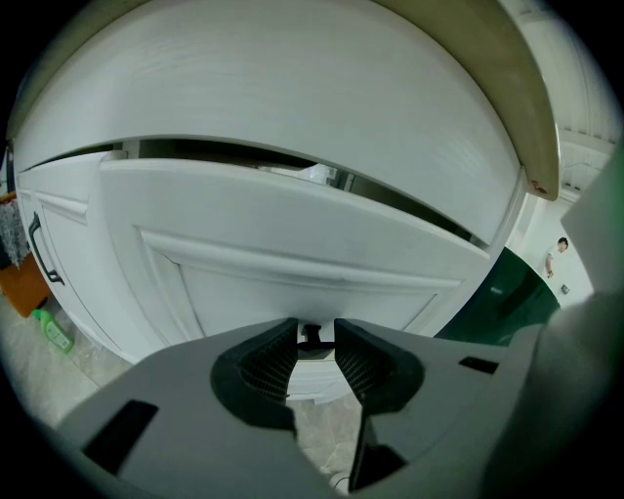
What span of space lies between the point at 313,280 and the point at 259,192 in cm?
5.7

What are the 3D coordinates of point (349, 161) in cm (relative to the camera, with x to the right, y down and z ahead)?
(1.8, -4.2, 6.3)

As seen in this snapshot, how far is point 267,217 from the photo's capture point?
0.067m

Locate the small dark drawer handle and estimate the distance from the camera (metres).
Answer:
(310,330), 0.104 metres

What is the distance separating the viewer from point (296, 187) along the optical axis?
62 millimetres

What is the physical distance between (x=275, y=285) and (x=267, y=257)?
0.070 feet

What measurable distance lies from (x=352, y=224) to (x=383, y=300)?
7.0 centimetres

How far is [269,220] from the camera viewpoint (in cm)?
6.7

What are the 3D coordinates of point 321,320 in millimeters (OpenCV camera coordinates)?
(7, 54, 105)

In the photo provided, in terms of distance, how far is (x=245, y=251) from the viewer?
0.240 ft

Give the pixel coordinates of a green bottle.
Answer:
(53,330)

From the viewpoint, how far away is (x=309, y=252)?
7.9 cm

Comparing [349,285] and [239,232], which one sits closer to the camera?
[239,232]

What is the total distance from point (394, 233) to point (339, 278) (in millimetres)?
43

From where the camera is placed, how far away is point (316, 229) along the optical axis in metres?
0.073

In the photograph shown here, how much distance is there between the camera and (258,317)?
0.099m

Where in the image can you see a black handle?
[38,249]

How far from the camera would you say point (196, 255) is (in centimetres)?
6.7

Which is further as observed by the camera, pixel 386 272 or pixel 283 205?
pixel 386 272
